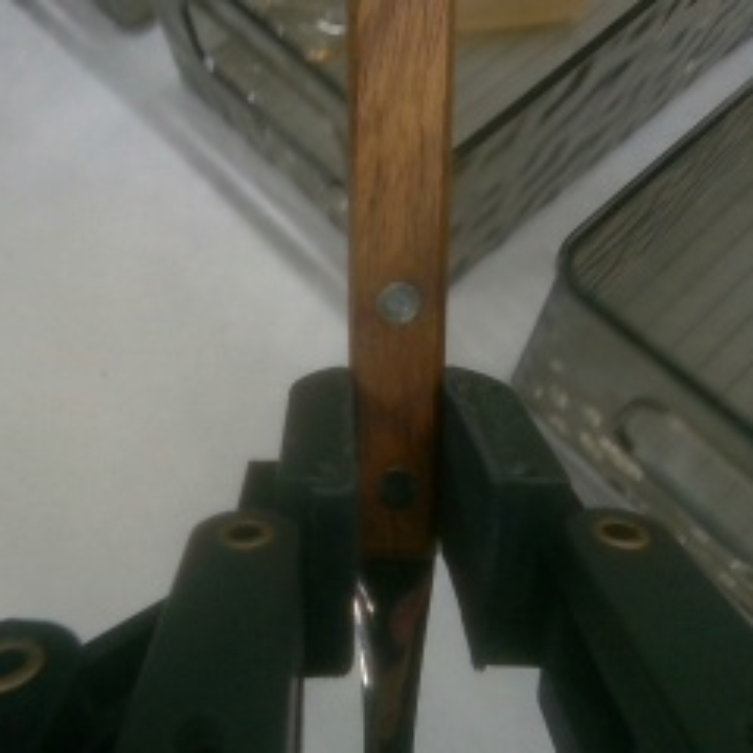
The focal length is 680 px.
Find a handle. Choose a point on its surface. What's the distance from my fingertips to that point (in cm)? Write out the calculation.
Where the fingertips would meet: at (388, 416), depth ~ 11.2 cm
Handle: at (400, 189), depth ~ 8.2 cm
Forward = object depth - fingertip depth = 8.2 - 11.2 = -3.0 cm
Right of the fingertips ~ -0.1 cm
Down from the fingertips ~ -2.9 cm
Straight-line distance = sqrt(forward**2 + right**2 + down**2) = sqrt((-3.0)**2 + (-0.1)**2 + (-2.9)**2) = 4.2 cm
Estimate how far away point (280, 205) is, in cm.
25.7
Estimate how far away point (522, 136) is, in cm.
18.4
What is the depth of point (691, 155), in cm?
16.6
